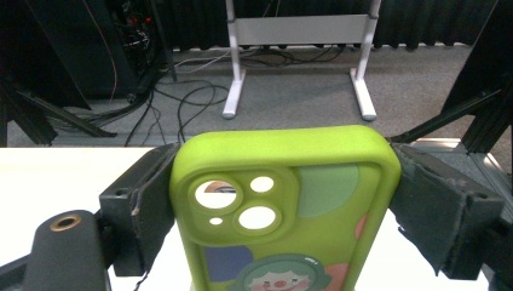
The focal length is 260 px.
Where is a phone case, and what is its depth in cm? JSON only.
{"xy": [282, 192], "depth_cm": 8.0}
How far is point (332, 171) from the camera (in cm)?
7.9
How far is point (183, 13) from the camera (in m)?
1.869
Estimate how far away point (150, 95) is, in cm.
164.1
